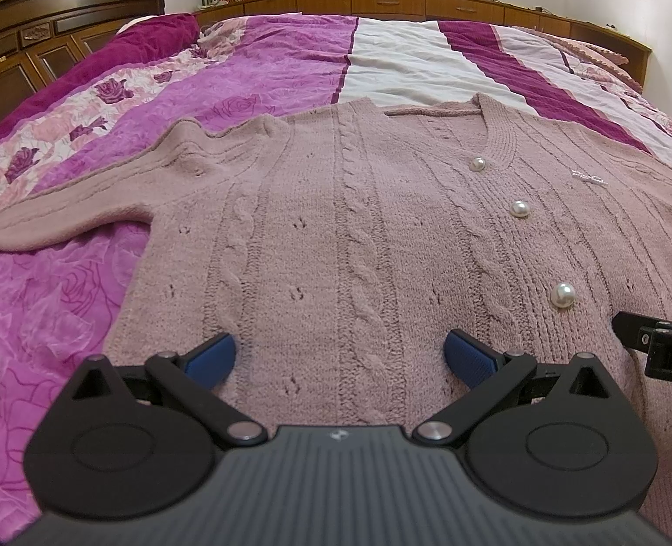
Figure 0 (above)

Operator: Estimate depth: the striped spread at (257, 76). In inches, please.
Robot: 22.0
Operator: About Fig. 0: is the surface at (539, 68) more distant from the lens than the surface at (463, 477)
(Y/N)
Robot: Y
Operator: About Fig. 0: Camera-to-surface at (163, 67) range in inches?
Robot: 31.8
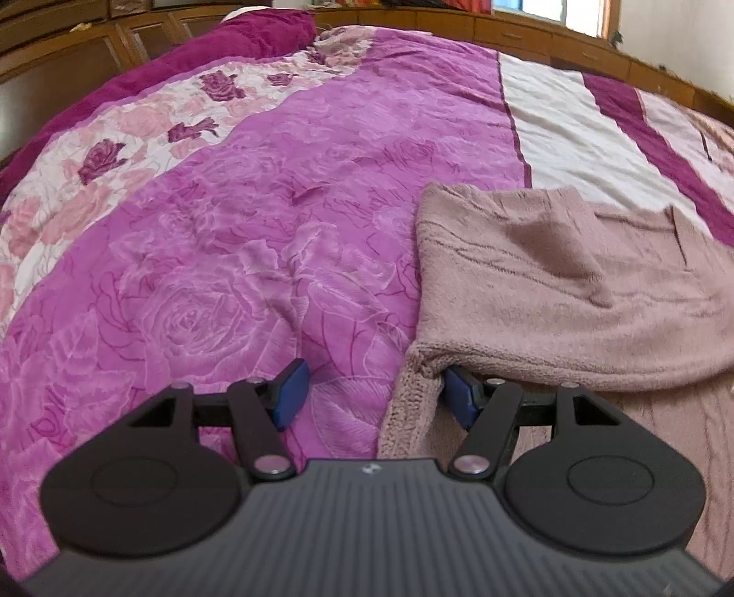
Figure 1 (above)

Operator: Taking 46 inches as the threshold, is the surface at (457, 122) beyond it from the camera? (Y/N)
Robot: N
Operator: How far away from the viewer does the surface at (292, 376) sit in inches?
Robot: 4.5
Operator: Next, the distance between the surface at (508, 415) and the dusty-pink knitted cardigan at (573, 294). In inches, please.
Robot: 5.8
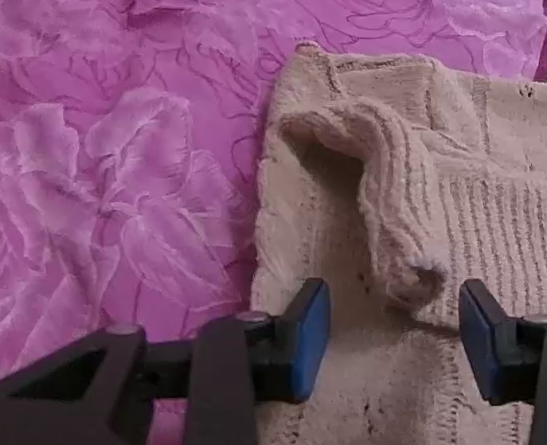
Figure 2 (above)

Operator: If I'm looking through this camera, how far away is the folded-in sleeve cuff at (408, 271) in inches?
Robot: 6.4
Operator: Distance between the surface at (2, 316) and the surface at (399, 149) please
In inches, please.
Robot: 5.7
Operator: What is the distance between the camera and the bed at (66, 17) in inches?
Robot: 10.7
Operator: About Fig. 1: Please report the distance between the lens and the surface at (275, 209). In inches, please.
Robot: 11.0
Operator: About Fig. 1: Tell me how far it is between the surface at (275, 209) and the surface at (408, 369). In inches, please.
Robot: 7.5
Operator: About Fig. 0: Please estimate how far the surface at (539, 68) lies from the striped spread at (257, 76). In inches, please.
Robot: 28.8
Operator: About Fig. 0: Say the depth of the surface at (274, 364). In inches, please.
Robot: 5.6
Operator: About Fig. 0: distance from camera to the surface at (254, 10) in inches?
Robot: 68.3
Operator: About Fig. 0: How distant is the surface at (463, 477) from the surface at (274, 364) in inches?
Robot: 4.4
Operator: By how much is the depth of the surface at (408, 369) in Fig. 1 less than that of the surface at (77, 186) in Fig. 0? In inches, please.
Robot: 4.9
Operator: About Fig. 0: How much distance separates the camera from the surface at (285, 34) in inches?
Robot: 31.4
